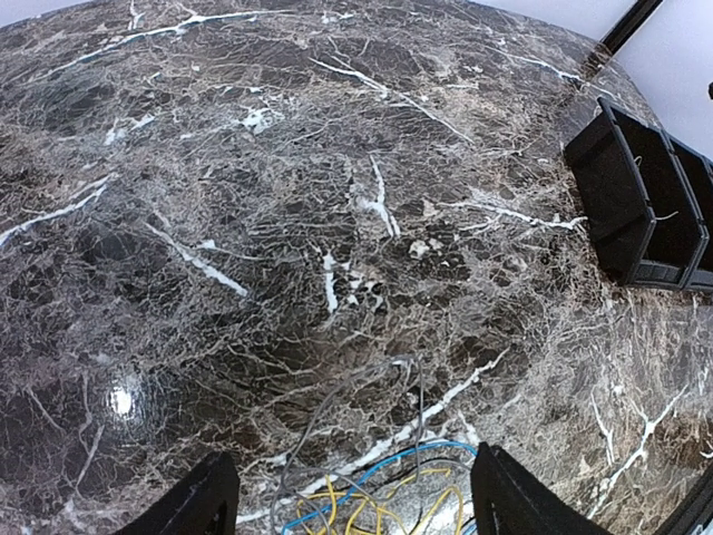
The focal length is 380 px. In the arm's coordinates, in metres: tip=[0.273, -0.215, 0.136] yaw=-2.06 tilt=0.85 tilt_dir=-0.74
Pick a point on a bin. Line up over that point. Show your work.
Bin: pixel (647, 227)
Spot straight below the gripper: (298, 444)
Error right in the image ≈ 0.268 m
Error up in the image ≈ 0.137 m
Image right, in the arm's axes = (cos(yaw), sin(yaw)) = (cos(-2.06), sin(-2.06)) = (-0.470, -0.883)
Image up, in the arm's axes = (-sin(yaw), cos(yaw)) = (0.883, -0.470)
Move = error right × image right + error up × image up = 0.268 × (-0.470, -0.883) + 0.137 × (0.883, -0.470) = (-0.005, -0.301) m
Goal = tip + move = (0.273, -0.215) + (-0.005, -0.301) = (0.268, -0.516) m
Length of the move = √((-0.005)² + (-0.301)²) = 0.301 m
Already lined up (within 0.02 m)? 0.301 ≥ 0.02, so no
